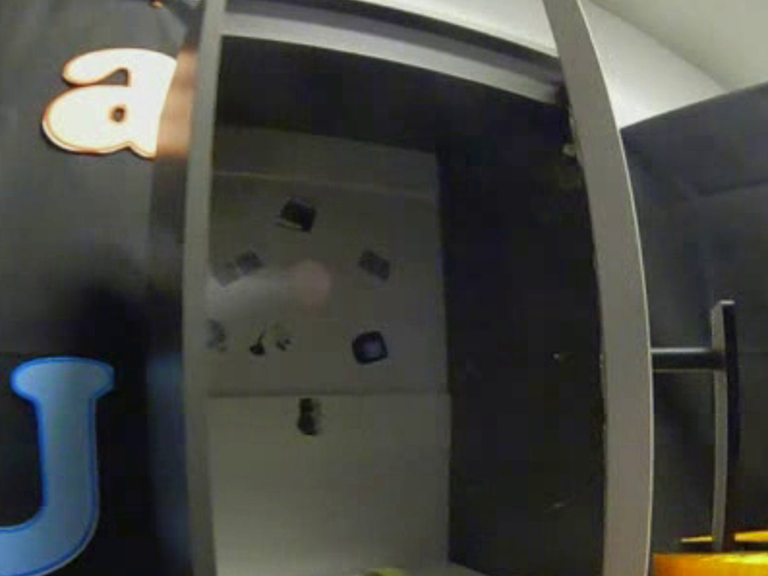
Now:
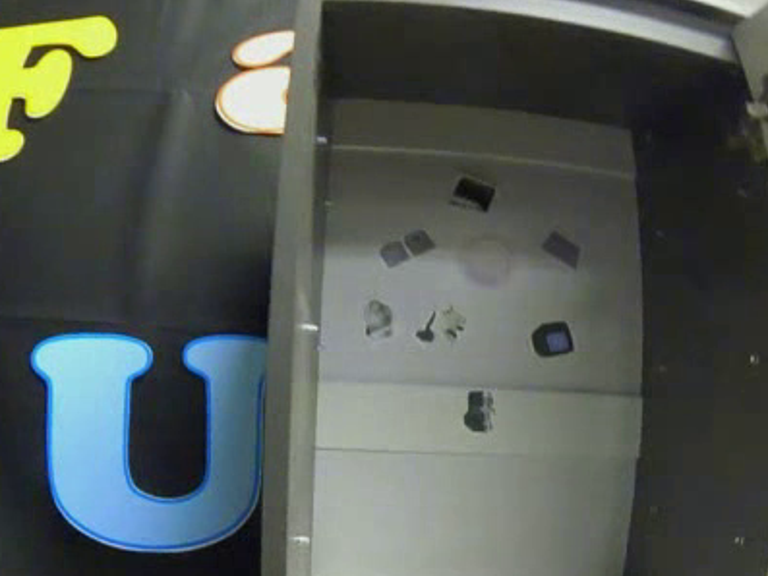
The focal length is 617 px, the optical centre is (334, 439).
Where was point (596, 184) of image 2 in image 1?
[404, 205]
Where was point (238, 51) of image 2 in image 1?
[69, 67]
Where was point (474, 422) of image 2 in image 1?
[306, 427]
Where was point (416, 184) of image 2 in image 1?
[247, 207]
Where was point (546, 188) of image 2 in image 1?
[360, 209]
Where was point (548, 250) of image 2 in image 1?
[363, 266]
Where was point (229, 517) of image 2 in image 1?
[70, 540]
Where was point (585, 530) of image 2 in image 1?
[409, 516]
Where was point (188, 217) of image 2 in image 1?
[13, 238]
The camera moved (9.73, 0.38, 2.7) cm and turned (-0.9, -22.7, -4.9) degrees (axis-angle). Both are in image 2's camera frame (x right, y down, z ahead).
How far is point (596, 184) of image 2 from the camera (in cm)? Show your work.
Match in image 1: (404, 205)
Lens distortion: too large to triangulate
Estimated depth: about 62.8 cm
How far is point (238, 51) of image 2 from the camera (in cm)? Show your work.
Match in image 1: (69, 67)
Lens distortion: too large to triangulate
Estimated depth: about 73.6 cm
